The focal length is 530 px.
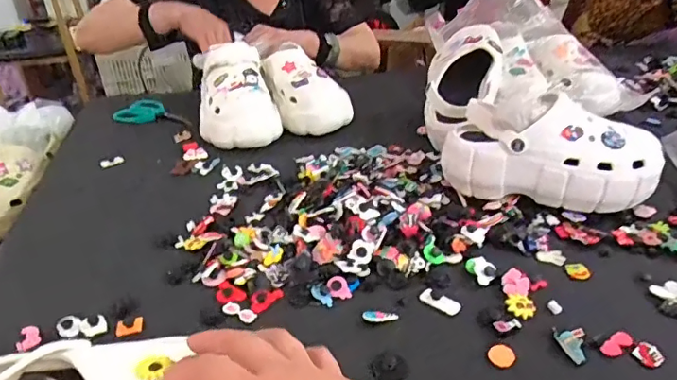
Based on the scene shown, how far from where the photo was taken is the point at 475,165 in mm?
644

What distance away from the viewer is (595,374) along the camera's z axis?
45.1cm

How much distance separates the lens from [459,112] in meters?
0.695

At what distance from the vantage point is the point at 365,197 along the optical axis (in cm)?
64.8

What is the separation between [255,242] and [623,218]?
43.3 cm

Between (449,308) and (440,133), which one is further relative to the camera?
(440,133)

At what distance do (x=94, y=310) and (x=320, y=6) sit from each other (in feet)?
2.760

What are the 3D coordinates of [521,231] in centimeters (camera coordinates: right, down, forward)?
(20.7, 4.7, 60.1)

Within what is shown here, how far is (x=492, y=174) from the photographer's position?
0.645 m

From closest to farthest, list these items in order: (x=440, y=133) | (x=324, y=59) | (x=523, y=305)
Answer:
(x=523, y=305) < (x=440, y=133) < (x=324, y=59)

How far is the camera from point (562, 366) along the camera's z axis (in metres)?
0.459

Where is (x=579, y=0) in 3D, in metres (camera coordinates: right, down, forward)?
(0.720, -0.567, 1.586)

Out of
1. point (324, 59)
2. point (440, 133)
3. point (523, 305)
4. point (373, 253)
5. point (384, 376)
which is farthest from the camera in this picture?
point (324, 59)

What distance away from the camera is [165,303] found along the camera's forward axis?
21.40 inches

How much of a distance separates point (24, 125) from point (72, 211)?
0.294 meters

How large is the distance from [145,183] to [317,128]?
269mm

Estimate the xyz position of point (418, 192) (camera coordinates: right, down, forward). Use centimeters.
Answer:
(10.2, 0.3, 67.7)

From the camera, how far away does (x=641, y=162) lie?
0.605 meters

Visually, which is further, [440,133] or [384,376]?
[440,133]

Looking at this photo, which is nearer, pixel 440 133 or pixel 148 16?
pixel 440 133

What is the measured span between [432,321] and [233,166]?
39.0 cm

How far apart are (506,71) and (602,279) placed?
1.417ft

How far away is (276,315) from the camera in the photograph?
522 mm
